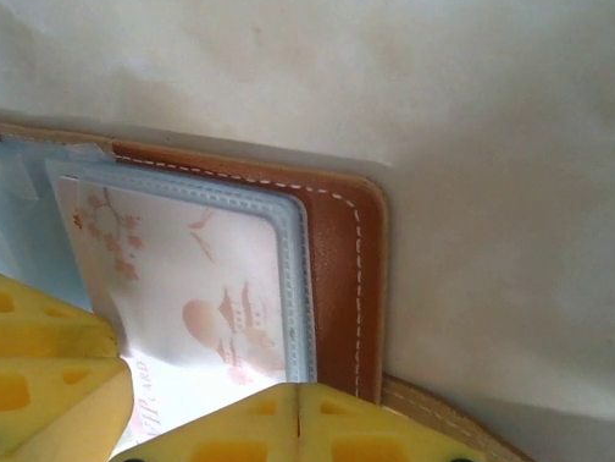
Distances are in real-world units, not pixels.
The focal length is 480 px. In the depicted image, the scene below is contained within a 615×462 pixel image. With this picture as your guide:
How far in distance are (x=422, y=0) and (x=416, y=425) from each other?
0.195 ft

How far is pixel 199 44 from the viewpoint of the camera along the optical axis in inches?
3.12

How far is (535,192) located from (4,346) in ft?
0.35

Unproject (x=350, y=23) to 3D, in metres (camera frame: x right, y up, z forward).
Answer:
(0.006, 0.028, 0.065)

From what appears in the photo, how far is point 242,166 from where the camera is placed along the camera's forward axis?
3.29 inches

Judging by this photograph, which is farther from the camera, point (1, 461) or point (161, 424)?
point (161, 424)

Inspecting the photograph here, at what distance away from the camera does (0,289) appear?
0.362 ft

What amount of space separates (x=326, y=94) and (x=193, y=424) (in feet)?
0.18

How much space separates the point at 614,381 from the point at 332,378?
4.7cm

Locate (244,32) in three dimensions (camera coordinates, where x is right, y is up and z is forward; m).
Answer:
(-0.010, 0.031, 0.074)

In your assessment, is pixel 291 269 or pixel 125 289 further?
pixel 125 289

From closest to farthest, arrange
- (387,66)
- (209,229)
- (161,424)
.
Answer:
(387,66), (209,229), (161,424)

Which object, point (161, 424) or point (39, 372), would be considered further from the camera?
point (161, 424)

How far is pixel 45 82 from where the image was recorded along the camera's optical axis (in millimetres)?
103

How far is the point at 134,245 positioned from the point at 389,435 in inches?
2.43

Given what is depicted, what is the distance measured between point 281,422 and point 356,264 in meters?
0.03

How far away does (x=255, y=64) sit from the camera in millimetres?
76

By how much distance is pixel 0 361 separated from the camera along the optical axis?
0.290ft

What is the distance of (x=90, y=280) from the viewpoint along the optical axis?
0.369 feet

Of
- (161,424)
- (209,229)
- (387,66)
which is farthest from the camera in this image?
(161,424)

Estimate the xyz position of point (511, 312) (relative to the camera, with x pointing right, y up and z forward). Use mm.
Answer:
(31, -12, 74)

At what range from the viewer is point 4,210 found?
0.12m

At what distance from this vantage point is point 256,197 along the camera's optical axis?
0.08 metres
